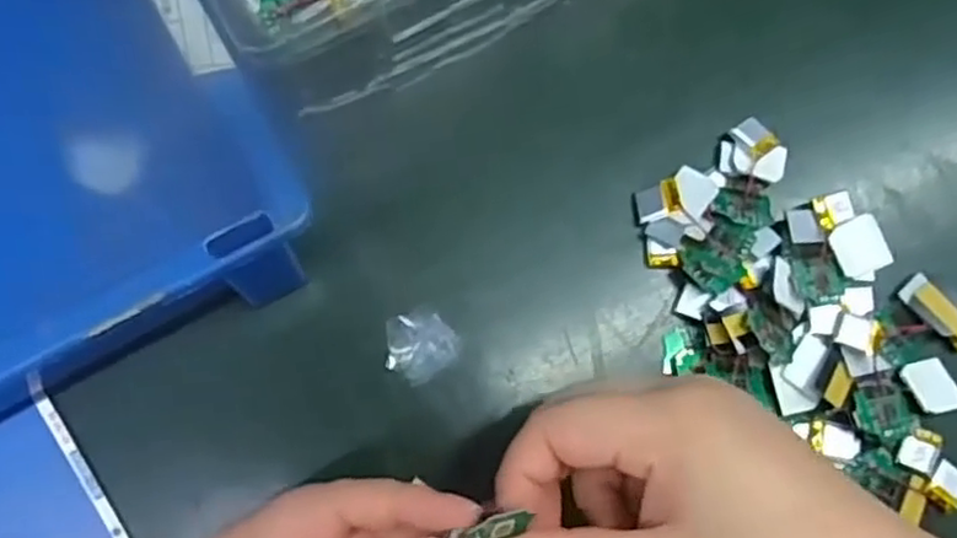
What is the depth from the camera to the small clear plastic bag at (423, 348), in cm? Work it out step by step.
Edge pixels: (387, 348), (461, 348)
Real size across the view ≈ 3.0 cm
Size in pixels = 461 − 387 = 74 px
Focal length ≈ 810 px
Distance from the camera = focal length × real size / size in pixels = 810 × 3.0 / 74 = 32.8 cm
